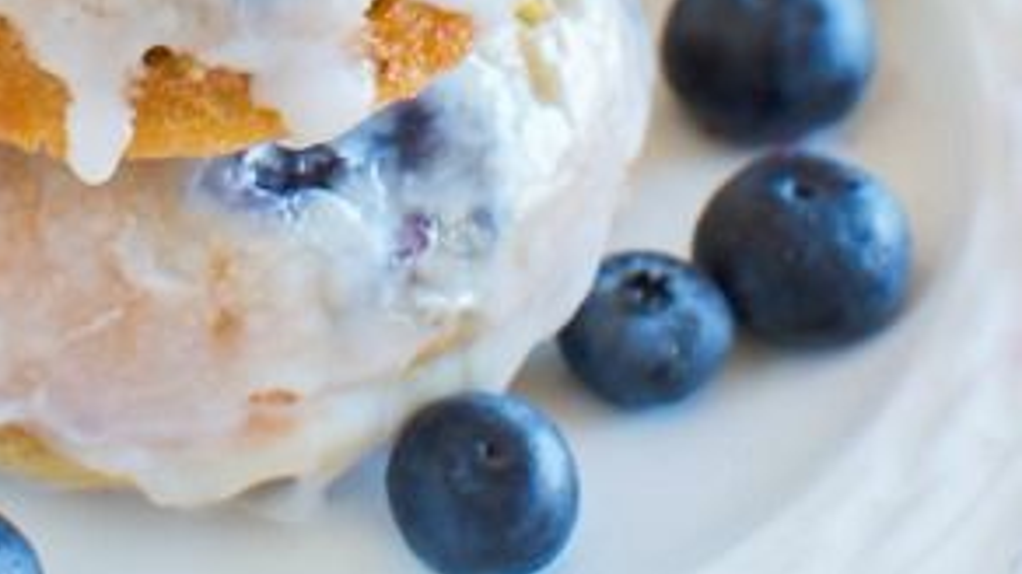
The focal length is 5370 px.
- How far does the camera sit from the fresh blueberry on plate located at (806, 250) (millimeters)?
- 400 millimeters
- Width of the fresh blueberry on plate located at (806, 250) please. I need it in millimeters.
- 16 millimeters
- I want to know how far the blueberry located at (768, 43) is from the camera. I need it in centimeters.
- 42.1 centimeters
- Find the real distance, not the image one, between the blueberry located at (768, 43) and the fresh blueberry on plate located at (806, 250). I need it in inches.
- 1.0 inches
